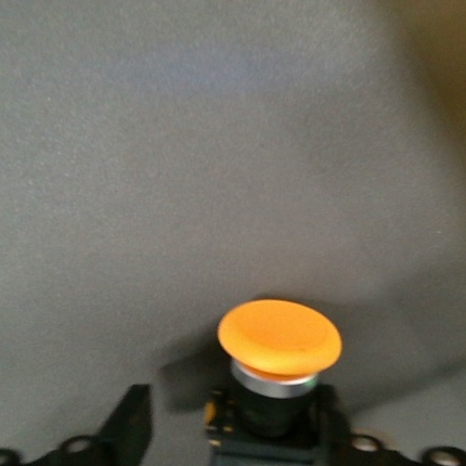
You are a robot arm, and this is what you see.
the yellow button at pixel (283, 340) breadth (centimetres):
4
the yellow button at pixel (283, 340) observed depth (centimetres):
13
